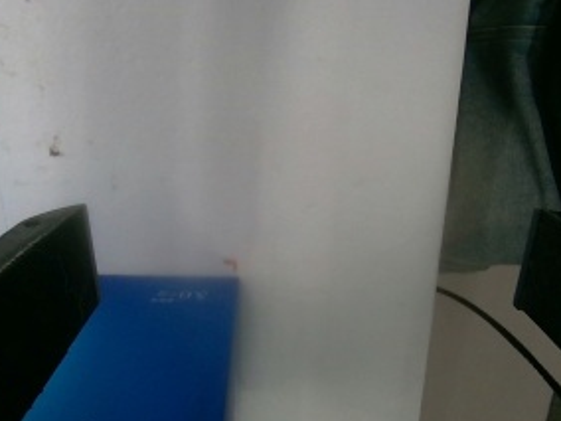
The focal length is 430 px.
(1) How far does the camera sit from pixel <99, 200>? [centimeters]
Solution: 27.9 centimeters
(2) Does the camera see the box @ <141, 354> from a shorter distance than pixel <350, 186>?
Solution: yes
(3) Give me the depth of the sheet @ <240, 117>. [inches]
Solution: 10.6 inches
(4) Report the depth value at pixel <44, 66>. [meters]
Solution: 0.255 meters
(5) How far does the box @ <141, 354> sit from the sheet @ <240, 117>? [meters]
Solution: 0.150 meters
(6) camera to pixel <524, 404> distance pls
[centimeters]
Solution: 114.2 centimeters
